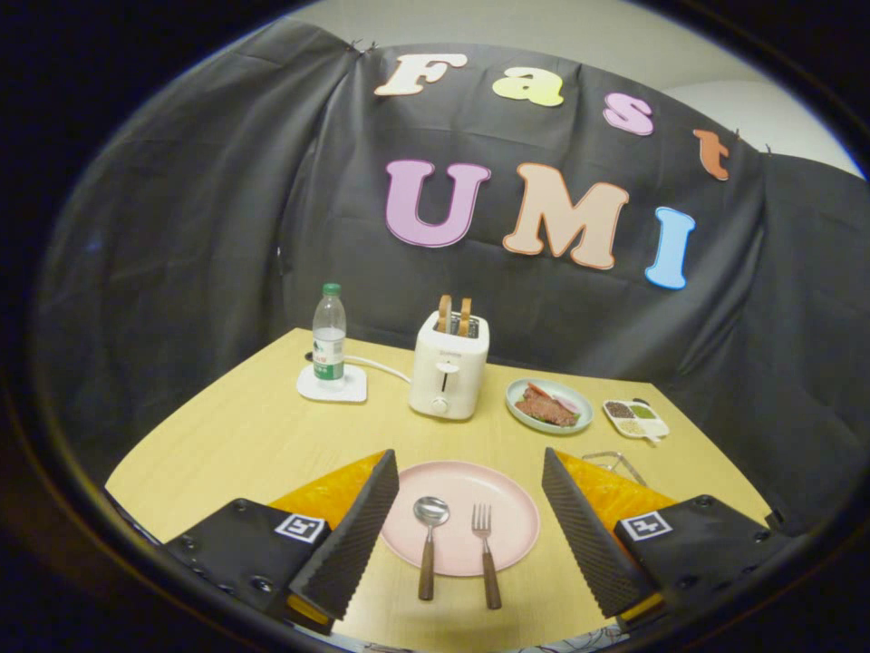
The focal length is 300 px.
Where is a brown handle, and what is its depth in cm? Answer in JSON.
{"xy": [486, 556], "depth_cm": 24.8}
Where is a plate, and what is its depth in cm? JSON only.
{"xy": [575, 397], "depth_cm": 66.7}
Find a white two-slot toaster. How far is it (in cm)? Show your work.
Position in the image: (449, 355)
Edge pixels: (414, 360), (483, 370)
Apparent size = √((483 - 414)² + (370 - 360)²) = 70 px
Actual size ≈ 11.4 cm
Distance from the camera = focal length × actual size / apparent size = 300 × 11.4 / 70 = 48.9 cm
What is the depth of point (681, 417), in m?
0.667
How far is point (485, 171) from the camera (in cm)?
73.0
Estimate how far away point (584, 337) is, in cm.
88.4
